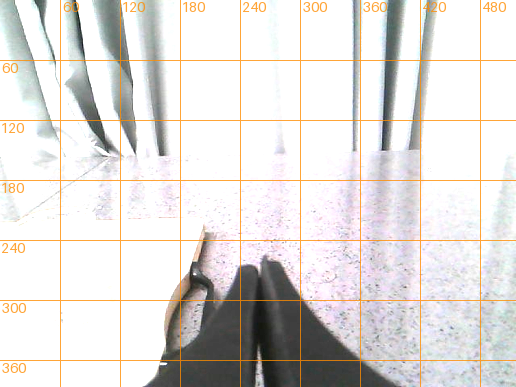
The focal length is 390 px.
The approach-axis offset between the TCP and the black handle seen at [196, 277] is 6.3 inches.
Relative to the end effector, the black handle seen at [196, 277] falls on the left.
